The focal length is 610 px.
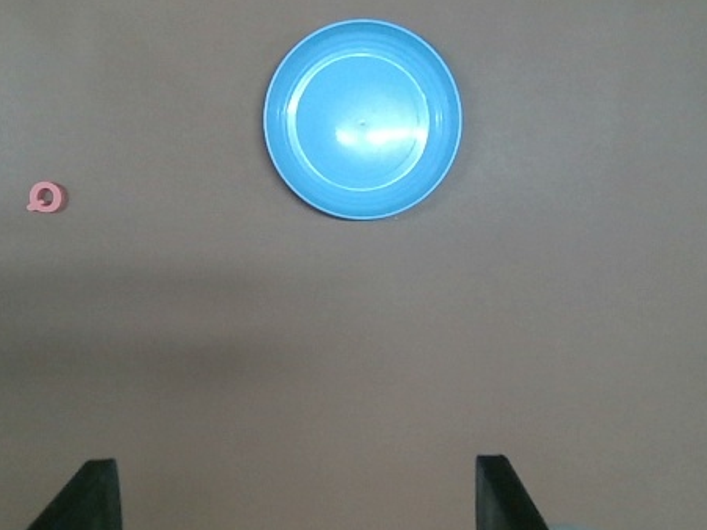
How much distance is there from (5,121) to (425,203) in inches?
17.47

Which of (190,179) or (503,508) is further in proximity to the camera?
(190,179)

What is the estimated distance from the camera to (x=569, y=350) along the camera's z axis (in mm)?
656

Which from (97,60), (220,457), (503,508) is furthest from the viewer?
(220,457)

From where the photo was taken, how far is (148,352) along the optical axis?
640 millimetres

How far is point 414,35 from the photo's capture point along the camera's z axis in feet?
1.952

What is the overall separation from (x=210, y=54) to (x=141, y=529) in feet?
1.680

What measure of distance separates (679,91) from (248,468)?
23.82 inches

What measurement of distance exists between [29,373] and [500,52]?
0.600m

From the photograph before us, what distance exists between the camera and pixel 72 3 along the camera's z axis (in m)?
0.600

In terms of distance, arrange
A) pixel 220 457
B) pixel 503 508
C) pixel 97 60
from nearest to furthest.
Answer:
1. pixel 503 508
2. pixel 97 60
3. pixel 220 457

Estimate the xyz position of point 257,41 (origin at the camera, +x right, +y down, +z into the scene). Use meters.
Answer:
(-0.098, -0.229, 0.611)

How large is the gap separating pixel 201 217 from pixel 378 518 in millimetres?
376

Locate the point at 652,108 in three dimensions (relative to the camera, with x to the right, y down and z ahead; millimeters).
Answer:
(313, -163, 633)

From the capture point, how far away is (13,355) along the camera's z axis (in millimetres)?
636

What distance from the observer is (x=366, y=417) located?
2.150 ft

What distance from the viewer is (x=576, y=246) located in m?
0.645

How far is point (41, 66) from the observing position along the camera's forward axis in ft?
1.986

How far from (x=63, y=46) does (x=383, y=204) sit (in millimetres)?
366

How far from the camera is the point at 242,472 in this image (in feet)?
2.154

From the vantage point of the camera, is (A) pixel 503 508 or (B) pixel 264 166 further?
(B) pixel 264 166

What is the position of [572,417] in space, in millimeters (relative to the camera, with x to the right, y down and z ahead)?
(236, 165, 664)

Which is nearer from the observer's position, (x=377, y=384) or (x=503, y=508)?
(x=503, y=508)
